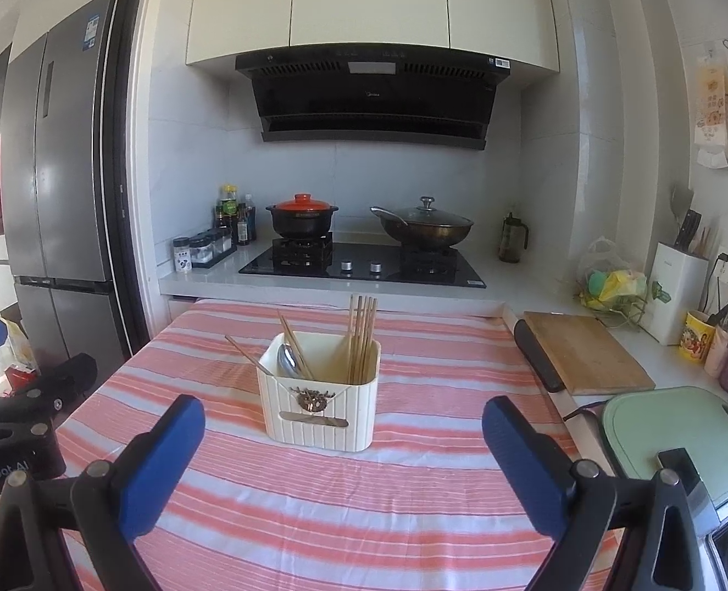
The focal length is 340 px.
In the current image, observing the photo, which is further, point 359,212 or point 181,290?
point 359,212

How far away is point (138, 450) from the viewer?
74 mm

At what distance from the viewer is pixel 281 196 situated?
1.370m

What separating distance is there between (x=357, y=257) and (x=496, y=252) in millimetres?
639

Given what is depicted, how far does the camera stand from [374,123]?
3.802ft

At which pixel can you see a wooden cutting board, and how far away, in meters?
[584, 352], 0.569 meters

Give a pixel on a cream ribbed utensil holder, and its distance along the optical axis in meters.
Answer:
(319,402), 0.417 meters

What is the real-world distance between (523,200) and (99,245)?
5.111 feet

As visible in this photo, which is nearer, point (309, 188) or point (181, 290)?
point (181, 290)

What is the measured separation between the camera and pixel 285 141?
1.286 metres

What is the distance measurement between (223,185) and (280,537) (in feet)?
4.368

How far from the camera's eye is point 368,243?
1.370m

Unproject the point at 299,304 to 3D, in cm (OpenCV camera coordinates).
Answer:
(-17.3, 2.5, 90.1)

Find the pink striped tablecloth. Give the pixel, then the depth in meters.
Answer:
(348,520), 0.340 meters

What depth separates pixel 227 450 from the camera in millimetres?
424

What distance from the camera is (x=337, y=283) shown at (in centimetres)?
93.4

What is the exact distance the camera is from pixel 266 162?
1321mm

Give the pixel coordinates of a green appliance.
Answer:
[678, 438]

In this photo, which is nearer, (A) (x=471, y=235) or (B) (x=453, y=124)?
(B) (x=453, y=124)

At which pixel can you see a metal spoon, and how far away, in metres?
(288, 358), 0.510 metres

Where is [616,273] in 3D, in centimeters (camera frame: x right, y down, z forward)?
(65.8, -5.7, 69.7)

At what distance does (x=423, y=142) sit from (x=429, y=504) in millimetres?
1206
